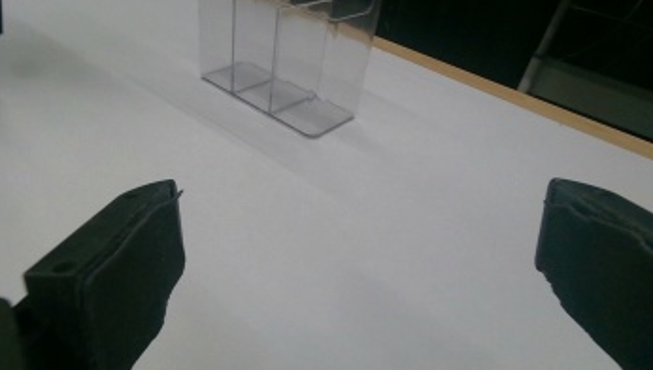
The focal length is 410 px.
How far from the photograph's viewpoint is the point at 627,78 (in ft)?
4.939

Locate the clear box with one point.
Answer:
[287,34]

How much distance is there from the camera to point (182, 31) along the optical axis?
42.2cm

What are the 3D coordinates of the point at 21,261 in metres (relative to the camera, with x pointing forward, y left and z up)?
(0.179, 0.134, -0.034)

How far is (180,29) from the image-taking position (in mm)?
424

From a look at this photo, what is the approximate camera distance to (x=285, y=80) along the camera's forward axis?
28.4 cm

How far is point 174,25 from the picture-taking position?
431 millimetres

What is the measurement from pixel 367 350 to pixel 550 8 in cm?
161.3

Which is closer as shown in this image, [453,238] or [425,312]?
[425,312]

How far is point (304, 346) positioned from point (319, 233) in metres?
0.067

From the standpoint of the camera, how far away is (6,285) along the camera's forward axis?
0.169 metres

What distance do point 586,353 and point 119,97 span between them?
0.327 m

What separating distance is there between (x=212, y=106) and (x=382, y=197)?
0.489ft

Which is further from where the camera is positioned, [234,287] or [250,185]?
[250,185]

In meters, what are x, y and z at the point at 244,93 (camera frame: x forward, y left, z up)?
(0.318, 0.064, 0.072)

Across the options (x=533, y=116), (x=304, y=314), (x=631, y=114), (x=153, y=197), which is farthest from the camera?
(x=631, y=114)

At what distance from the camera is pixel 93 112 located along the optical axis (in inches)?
10.96

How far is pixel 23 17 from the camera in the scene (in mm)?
378
